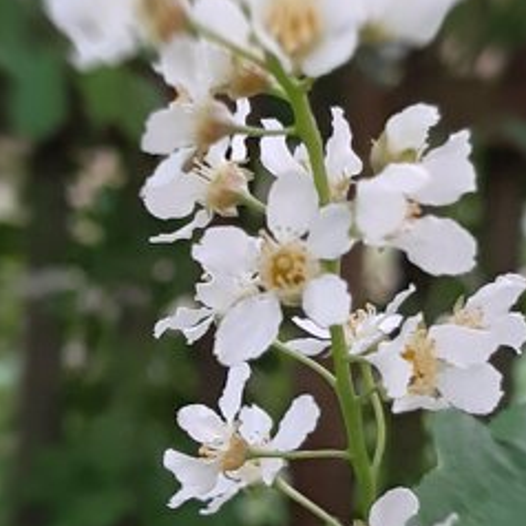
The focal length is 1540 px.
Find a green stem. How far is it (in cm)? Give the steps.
Pixel: (334, 334)
Edge pixels: (295, 82), (365, 511)
Span in pixels = √((365 − 295)² + (511 − 82)²) = 435 px
True span ≈ 3.8 cm
Depth = focal length × true span ÷ span in pixels = 1540 × 3.8 ÷ 435 = 13.5 cm
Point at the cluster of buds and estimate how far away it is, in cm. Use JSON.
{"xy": [290, 193], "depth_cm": 12.4}
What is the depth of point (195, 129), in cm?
12.8
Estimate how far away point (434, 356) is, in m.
0.133
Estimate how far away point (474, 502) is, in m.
0.141
